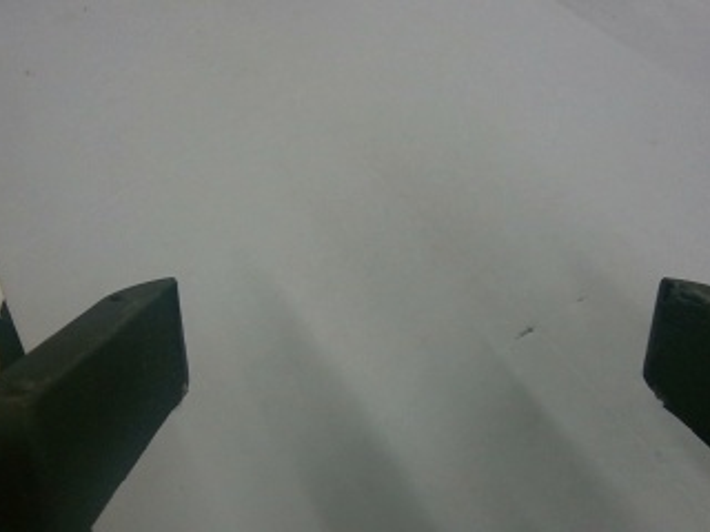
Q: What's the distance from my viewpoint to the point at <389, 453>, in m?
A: ~0.121 meters.
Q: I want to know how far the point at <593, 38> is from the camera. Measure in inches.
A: ~7.1 inches.
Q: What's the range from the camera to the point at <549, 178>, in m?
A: ~0.153 meters.
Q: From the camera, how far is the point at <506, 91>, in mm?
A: ~171 millimeters.
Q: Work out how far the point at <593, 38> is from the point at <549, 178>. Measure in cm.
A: ~7.0 centimeters.
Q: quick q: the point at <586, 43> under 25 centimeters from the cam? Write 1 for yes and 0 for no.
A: 1
